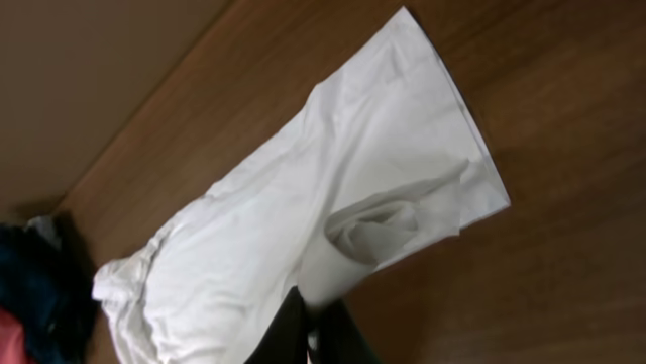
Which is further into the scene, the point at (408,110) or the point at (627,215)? the point at (408,110)
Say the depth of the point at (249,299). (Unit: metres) about 0.392 m
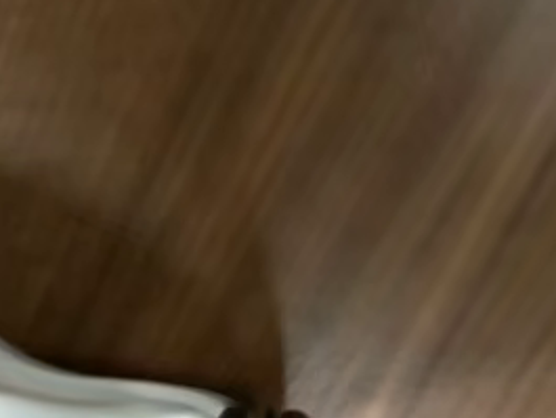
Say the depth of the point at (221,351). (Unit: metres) about 0.100 m
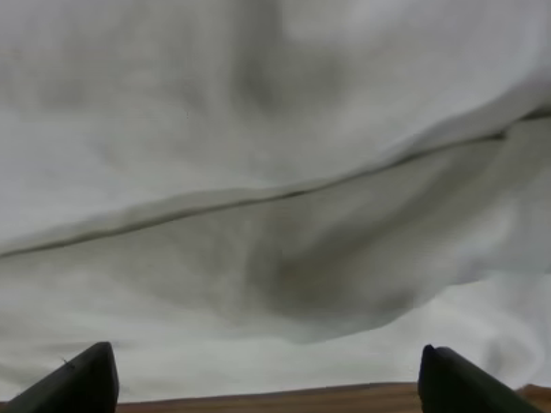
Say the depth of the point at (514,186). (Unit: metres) about 0.101 m
